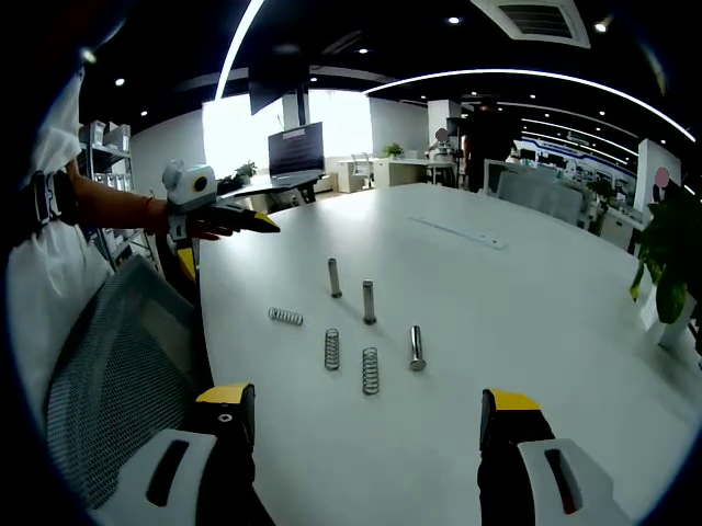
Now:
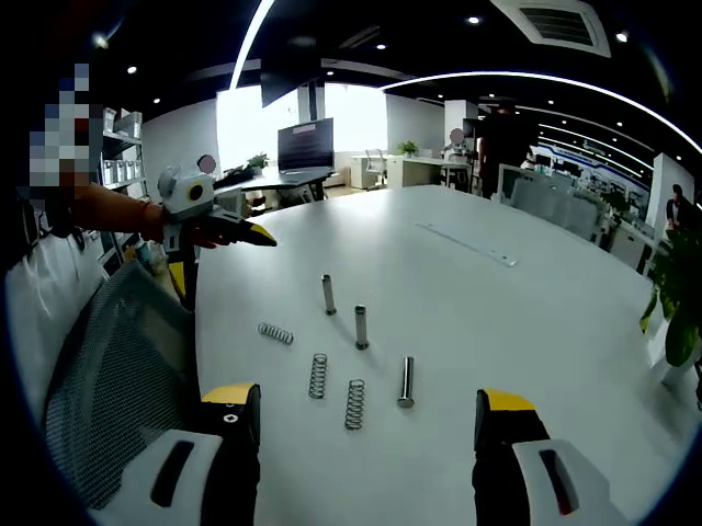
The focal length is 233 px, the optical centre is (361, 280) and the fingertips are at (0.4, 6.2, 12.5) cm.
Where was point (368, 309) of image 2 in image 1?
[374, 285]
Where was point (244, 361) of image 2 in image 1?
[255, 345]
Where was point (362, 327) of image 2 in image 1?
[369, 302]
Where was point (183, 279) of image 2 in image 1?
[193, 266]
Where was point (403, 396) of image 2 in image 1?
[414, 358]
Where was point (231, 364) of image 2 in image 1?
[243, 349]
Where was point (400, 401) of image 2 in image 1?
[413, 364]
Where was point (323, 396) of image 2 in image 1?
[337, 367]
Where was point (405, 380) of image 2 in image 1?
[414, 346]
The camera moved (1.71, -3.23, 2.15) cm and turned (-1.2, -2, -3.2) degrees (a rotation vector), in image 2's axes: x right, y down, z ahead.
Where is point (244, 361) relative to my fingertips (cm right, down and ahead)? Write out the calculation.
In image 1: (255, 345)
Lens distortion: too large to triangulate
Depth by eye ≈ 25.0 cm
Right of the camera ≈ -14.6 cm
Down from the camera ≈ 9.9 cm
Offset = (right, down, depth) - fingertips = (-14.6, 9.9, 25.0) - (0.4, 6.2, 12.5) = (-15.0, 3.7, 12.5) cm
If I closed now, would that point be between the fingertips? no
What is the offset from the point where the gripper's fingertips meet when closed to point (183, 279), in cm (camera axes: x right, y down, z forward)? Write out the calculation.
In image 1: (193, 266)
Lens distortion: too large to triangulate
Depth by eye ≈ 20.5 cm
Right of the camera ≈ -19.9 cm
Down from the camera ≈ -0.1 cm
Offset = (right, down, depth) - fingertips = (-19.9, -0.1, 20.5) - (0.4, 6.2, 12.5) = (-20.3, -6.3, 8.0) cm
If I closed now, would that point be between the fingertips? no
